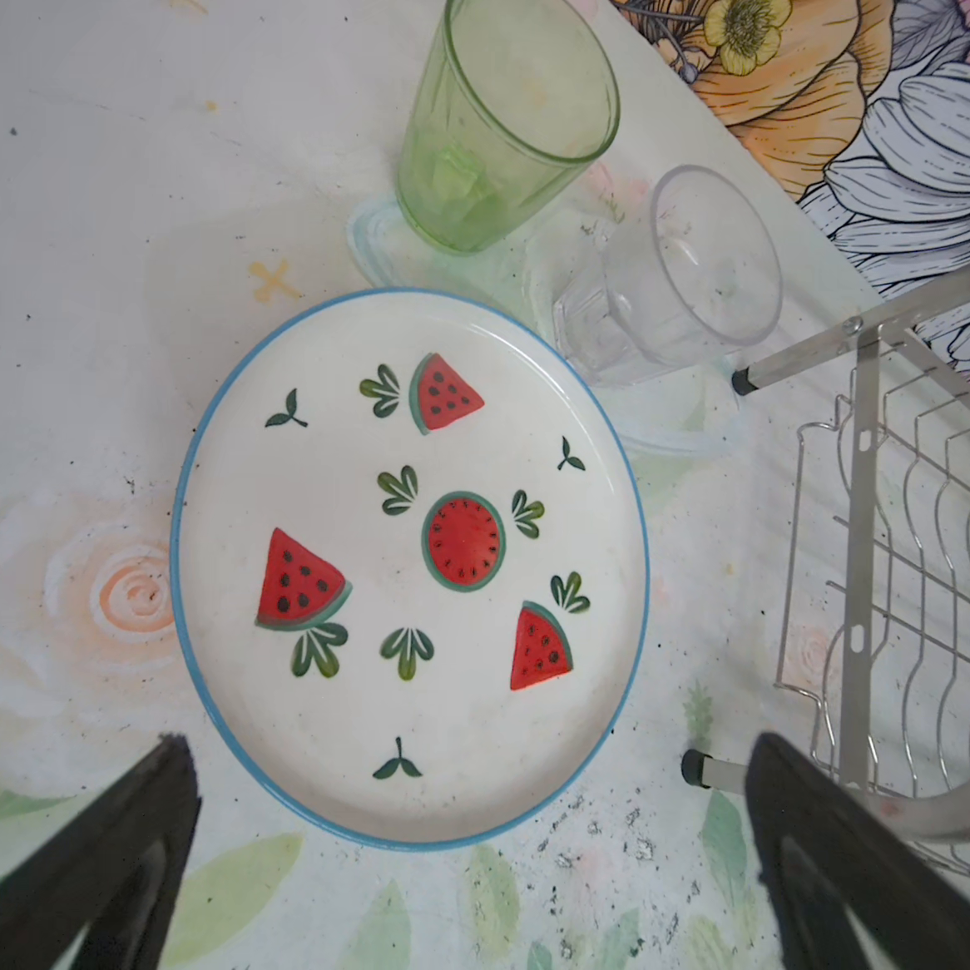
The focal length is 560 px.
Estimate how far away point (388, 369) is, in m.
0.246
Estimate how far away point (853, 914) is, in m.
0.072
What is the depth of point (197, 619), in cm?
18.4
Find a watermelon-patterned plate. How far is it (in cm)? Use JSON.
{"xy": [413, 569], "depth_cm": 23.2}
